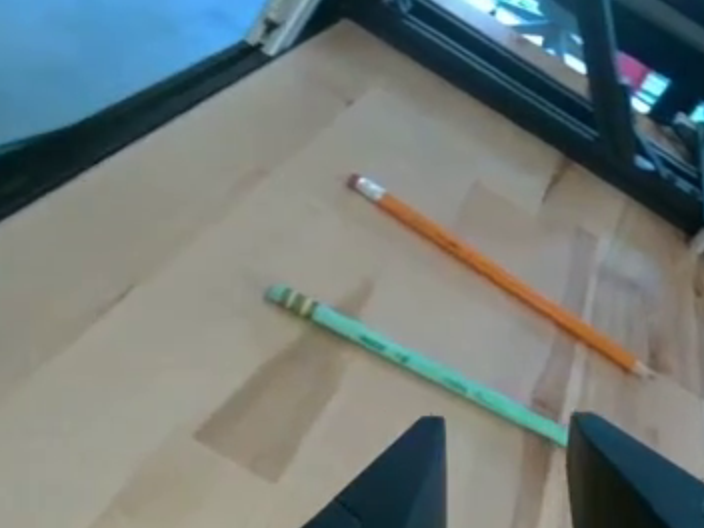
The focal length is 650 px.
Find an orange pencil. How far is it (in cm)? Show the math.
Pixel: (587, 335)
Edge pixels: (350, 177), (645, 373)
Apparent size = sqrt((645 - 350)**2 + (373 - 177)**2) = 354 px
Actual size ~ 18.5 cm
Depth = focal length * actual size / apparent size = 650 * 18.5 / 354 = 34.0 cm
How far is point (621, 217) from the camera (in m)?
0.455
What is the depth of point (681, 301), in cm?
41.4
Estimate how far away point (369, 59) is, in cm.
43.7
